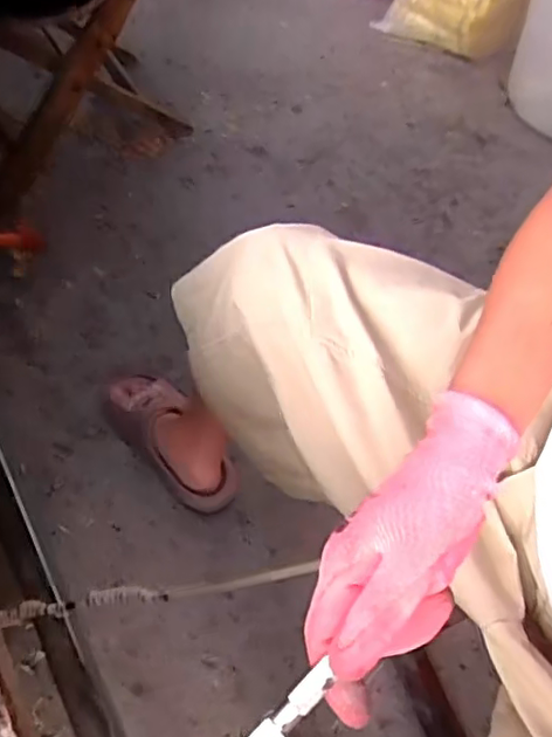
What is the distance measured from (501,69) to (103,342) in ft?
3.158

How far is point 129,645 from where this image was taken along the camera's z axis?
87.7cm

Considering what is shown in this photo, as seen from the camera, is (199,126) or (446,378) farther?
(199,126)

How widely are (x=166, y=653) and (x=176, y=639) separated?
2.0 centimetres

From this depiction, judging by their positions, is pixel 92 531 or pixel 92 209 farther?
pixel 92 209

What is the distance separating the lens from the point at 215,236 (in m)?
1.201

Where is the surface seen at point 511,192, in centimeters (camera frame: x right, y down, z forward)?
(45.7, -34.2, 132.9)

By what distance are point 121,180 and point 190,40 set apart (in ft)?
1.485

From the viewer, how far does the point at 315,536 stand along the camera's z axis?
3.228ft

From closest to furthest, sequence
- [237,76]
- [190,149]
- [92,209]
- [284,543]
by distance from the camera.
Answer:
[284,543], [92,209], [190,149], [237,76]

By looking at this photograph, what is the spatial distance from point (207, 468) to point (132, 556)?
6.24 inches

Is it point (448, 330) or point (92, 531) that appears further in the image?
point (92, 531)

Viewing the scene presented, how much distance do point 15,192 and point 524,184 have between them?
0.946m

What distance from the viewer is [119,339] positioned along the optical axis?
1100 mm

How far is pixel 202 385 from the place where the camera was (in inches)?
31.16

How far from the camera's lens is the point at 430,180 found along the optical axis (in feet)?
4.249

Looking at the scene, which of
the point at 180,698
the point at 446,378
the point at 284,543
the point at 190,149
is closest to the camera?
the point at 446,378

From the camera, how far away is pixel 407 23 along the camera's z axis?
1.438m

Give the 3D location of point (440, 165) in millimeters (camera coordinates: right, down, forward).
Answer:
(311, -384, 1300)

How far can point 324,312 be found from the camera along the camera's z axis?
58.3cm

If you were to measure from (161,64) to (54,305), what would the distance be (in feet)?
2.071

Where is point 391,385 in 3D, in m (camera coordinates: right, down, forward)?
(0.092, 0.013, 0.553)

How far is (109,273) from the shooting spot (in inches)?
45.49
